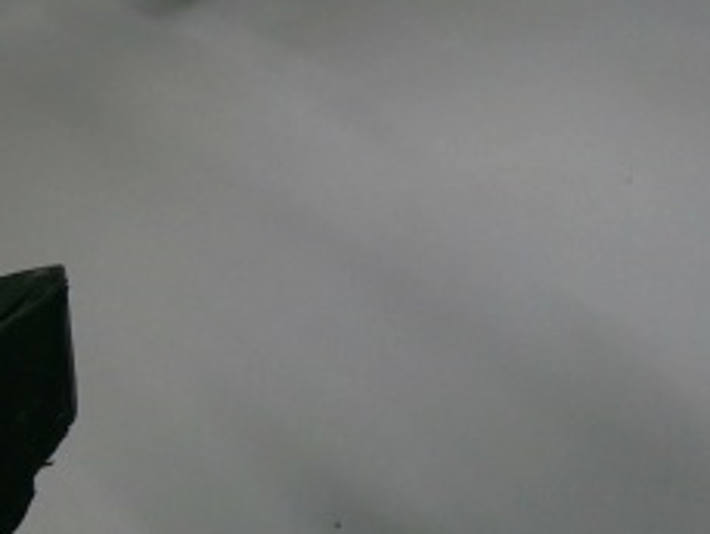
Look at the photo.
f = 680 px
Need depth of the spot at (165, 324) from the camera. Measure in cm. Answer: 20.1 centimetres.
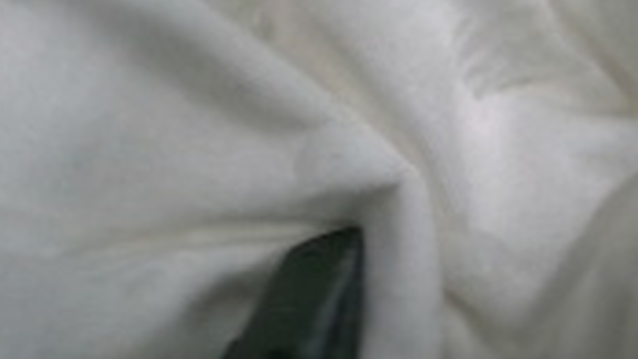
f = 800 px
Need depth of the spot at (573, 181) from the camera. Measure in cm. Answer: 9.4 centimetres.
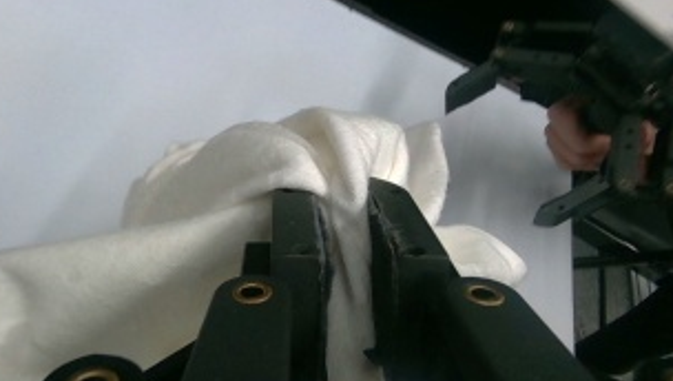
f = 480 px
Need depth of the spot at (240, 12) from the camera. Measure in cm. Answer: 40.7 centimetres.
